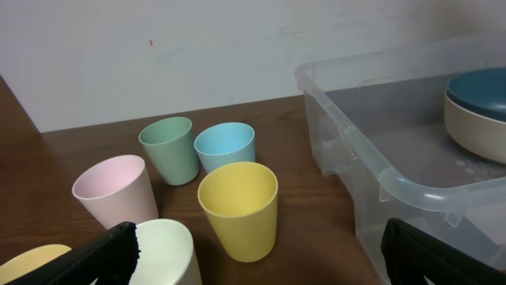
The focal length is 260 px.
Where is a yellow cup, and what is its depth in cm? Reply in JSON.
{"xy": [238, 189], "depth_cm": 28.5}
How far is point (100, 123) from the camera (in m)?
0.62
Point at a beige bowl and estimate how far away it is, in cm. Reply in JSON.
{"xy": [477, 131], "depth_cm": 30.9}
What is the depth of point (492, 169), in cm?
31.8
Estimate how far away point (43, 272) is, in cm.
6.1
